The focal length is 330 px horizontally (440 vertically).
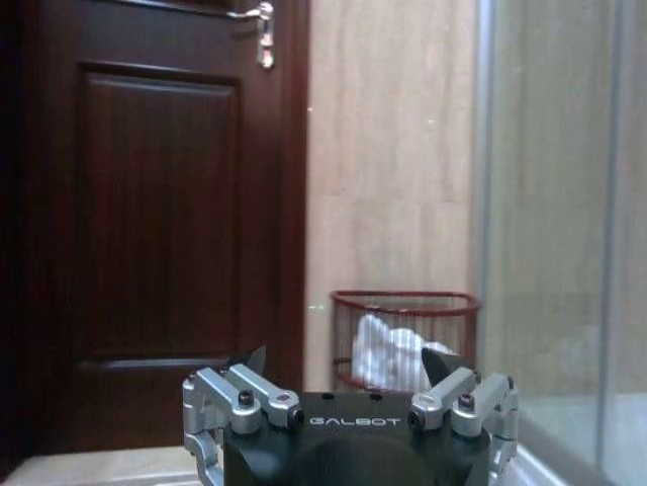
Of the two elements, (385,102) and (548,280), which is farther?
(385,102)

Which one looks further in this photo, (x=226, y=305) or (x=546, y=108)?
(x=226, y=305)

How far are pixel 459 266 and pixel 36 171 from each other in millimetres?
1193

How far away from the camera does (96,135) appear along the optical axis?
89.6 centimetres

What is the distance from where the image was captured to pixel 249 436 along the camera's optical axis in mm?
125

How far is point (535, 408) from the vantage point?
30.76 inches

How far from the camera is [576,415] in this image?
2.211ft

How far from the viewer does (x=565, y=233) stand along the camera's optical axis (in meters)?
0.714

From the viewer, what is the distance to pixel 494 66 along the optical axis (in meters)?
0.958

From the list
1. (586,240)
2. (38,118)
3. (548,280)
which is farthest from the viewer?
(38,118)

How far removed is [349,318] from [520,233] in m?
0.471

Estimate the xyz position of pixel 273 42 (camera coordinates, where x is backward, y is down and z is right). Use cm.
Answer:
(-96.9, -45.5, -16.7)

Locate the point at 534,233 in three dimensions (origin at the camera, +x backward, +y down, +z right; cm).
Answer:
(-79.9, -2.5, 49.9)

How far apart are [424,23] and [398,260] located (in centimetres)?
52.7

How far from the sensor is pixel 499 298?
907mm

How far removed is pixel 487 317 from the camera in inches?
37.28

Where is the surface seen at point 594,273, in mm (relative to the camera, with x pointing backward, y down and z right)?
(-646, 40, 524)

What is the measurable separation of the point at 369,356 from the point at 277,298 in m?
0.291

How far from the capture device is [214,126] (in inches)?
37.55

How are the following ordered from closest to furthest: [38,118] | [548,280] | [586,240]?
1. [586,240]
2. [548,280]
3. [38,118]

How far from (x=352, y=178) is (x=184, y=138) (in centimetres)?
49.0

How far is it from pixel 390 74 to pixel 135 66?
0.720 m

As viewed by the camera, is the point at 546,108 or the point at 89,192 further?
the point at 89,192
